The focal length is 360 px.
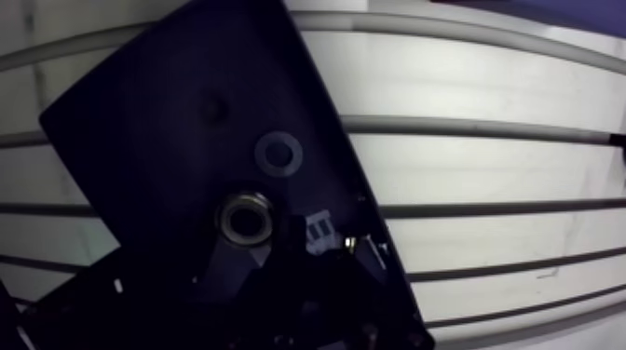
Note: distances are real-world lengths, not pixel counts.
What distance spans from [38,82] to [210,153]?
0.376ft

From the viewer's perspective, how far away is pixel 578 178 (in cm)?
18.7

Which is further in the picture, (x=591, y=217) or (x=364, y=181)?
(x=591, y=217)

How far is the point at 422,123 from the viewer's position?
0.177 m

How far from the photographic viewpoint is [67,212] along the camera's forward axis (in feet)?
0.639

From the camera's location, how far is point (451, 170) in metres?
0.184

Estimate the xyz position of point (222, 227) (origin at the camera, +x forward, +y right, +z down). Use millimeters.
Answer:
(176, -44, 22)

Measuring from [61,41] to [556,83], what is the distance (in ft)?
0.906

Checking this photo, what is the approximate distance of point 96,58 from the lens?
15.1cm

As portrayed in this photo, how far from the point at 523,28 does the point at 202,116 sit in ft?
0.560

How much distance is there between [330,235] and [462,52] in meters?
0.118

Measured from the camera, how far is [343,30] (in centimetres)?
15.5

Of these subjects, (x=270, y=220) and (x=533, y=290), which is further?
(x=533, y=290)

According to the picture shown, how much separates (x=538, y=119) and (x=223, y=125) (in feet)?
0.562

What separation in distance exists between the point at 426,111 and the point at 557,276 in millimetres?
186

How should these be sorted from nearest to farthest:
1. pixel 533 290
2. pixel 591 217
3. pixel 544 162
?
pixel 544 162 → pixel 591 217 → pixel 533 290

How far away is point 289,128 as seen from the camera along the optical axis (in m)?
0.166

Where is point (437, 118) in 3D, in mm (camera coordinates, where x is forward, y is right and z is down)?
(171, 65, -33)

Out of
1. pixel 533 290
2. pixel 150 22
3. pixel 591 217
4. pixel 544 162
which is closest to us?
pixel 150 22

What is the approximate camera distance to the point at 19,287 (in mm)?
225

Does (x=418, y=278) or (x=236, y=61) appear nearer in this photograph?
(x=236, y=61)

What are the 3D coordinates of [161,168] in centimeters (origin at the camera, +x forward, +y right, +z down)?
(17.1, -7.5, -0.9)

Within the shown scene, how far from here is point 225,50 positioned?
149 mm
